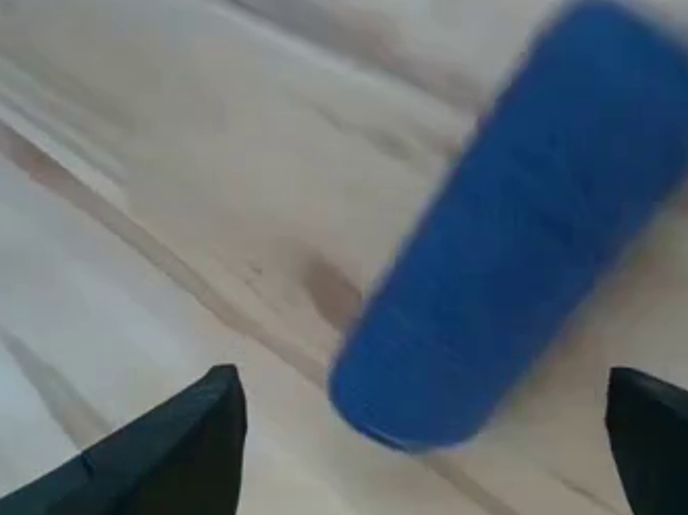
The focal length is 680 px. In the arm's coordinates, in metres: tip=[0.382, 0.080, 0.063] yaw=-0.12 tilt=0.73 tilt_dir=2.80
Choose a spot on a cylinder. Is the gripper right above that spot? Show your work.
Cylinder: at (531, 214)
Where the gripper would land: (564, 334)
Gap right in the picture ≈ -0.001 m
Gap up in the picture ≈ 0.026 m
Picture right, in the arm's axes = (cos(yaw), sin(yaw)) = (cos(-0.12), sin(-0.12)) = (0.993, -0.120)
Picture up, in the arm's axes = (-sin(yaw), cos(yaw)) = (0.120, 0.993)
Move = gap right × picture right + gap up × picture up = -0.001 × (0.993, -0.120) + 0.026 × (0.120, 0.993) = (0.002, 0.026) m
New position = tip + move = (0.382, 0.080) + (0.002, 0.026) = (0.384, 0.106) m
Distance to move = √(0.002² + 0.026²) = 0.026 m
Lined up (within 0.02 m)? 0.026 ≥ 0.02, so no
